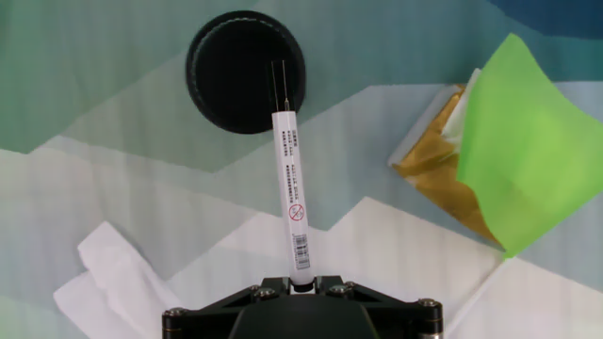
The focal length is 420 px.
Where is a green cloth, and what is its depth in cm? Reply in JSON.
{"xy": [530, 163], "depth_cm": 35.9}
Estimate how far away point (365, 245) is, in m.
0.428
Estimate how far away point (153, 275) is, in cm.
43.6
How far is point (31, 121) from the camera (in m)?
0.422
